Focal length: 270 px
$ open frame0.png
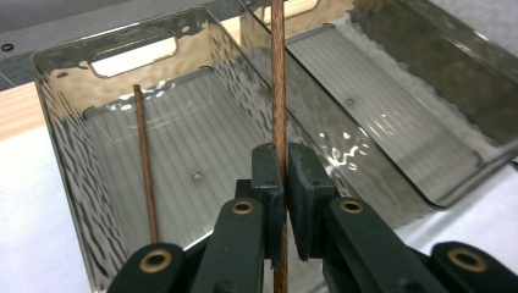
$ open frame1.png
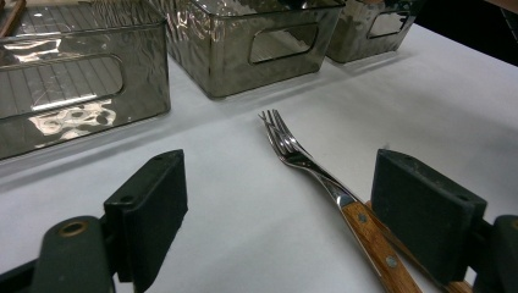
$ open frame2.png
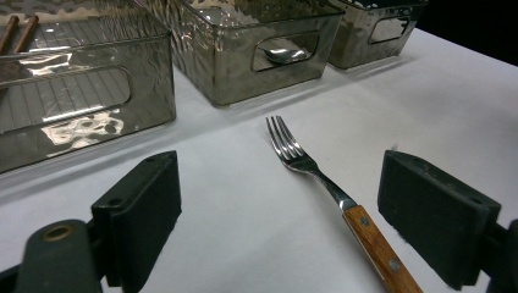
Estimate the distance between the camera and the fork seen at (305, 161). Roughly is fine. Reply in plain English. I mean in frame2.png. The distance between the lens and the fork seen at (305, 161) is 8 inches.
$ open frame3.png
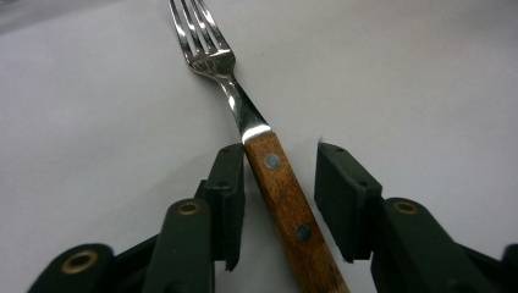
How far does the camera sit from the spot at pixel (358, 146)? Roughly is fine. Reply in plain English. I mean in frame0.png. From the look of it, the spot at pixel (358, 146) is 8 inches from the camera.
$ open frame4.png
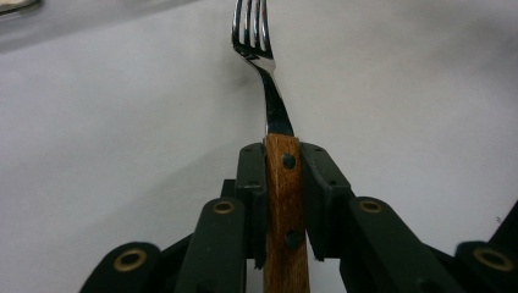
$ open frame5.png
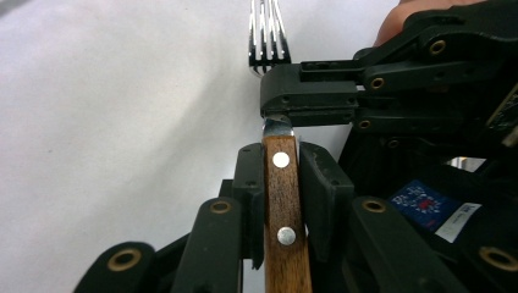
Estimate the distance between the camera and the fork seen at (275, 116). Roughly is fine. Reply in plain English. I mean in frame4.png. Looking through the camera, the fork seen at (275, 116) is about 4 inches away.
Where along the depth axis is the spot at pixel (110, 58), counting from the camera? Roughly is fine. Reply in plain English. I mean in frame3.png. From where the picture was taken, the spot at pixel (110, 58) is about 5 inches away.
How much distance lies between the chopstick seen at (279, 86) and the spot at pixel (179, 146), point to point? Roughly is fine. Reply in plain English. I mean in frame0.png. The chopstick seen at (279, 86) and the spot at pixel (179, 146) sit about 7 inches from each other.
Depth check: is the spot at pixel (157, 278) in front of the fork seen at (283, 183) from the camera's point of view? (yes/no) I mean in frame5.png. yes
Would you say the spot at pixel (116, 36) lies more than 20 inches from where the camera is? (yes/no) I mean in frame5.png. no
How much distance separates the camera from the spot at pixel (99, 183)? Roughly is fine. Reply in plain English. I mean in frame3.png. The depth of the spot at pixel (99, 183) is 4 inches.
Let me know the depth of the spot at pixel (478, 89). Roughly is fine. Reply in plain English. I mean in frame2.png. The spot at pixel (478, 89) appears at a camera distance of 14 inches.
